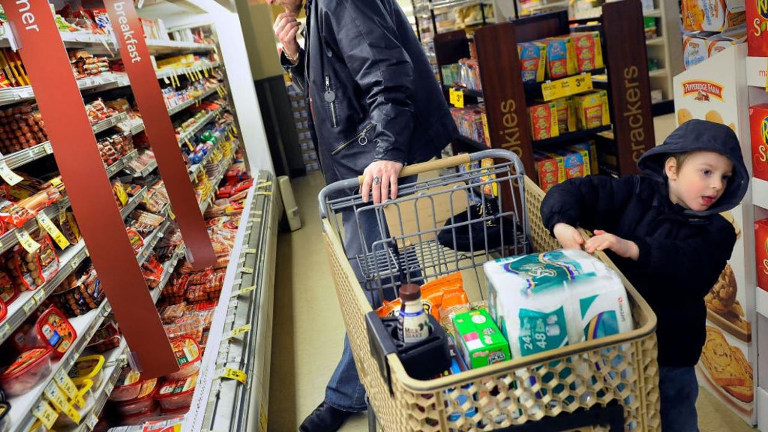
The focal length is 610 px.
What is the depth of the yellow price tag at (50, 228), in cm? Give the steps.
Edges: (37, 214), (67, 247)
Real span ≈ 15.9 cm
Span in the image = √((67 − 37)² + (247 − 214)²) = 45 px
Distance = focal length × real span / span in the image = 610 × 15.9 / 45 = 215.5 cm
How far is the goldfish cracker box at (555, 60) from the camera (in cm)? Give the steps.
Edges: (553, 37), (564, 77)
Real span ≈ 25.9 cm
Span in the image = √((564 − 553)² + (77 − 37)²) = 41 px
Distance = focal length × real span / span in the image = 610 × 25.9 / 41 = 385.3 cm
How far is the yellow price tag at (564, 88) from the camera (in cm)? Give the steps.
Edges: (541, 92), (592, 81)
Real span ≈ 32.7 cm
Span in the image = √((592 − 541)² + (92 − 81)²) = 52 px
Distance = focal length × real span / span in the image = 610 × 32.7 / 52 = 383.6 cm
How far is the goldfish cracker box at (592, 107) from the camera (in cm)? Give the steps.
Edges: (590, 91), (596, 127)
Real span ≈ 23.5 cm
Span in the image = √((596 − 590)² + (127 − 91)²) = 36 px
Distance = focal length × real span / span in the image = 610 × 23.5 / 36 = 398.2 cm
